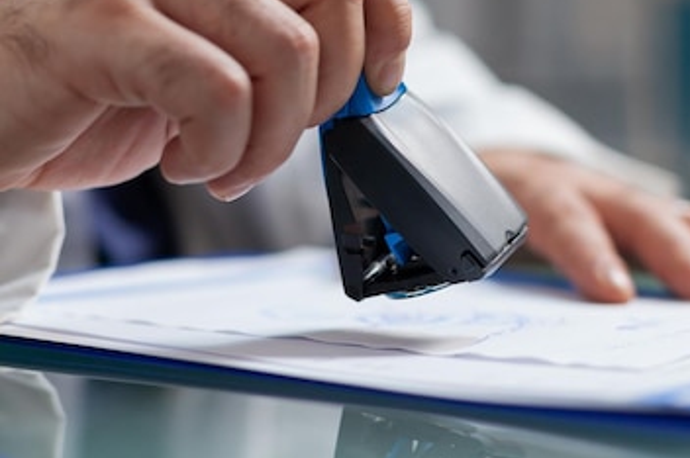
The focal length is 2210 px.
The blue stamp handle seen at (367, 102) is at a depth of 76.5cm.
